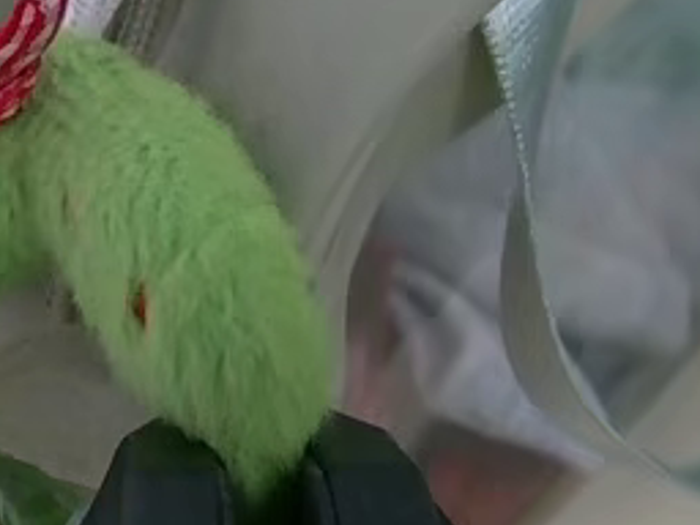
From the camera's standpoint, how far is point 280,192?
109 mm

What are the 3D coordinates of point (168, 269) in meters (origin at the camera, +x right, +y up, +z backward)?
(-0.014, -0.001, -0.083)

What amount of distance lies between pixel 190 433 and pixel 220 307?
0.010 meters

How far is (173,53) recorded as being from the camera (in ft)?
0.376

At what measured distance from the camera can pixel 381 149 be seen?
0.348 ft

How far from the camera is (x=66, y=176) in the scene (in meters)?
0.092

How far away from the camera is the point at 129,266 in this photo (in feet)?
0.278

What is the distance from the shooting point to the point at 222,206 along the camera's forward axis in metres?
0.085

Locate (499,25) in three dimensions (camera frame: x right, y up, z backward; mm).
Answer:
(14, 23, -111)

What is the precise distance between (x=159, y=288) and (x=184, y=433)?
1.1 cm

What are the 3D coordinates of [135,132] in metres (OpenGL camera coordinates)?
(-0.018, 0.011, -0.090)

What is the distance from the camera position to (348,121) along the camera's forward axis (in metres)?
0.107

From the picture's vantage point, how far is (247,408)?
82mm

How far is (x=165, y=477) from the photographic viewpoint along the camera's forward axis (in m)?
0.073
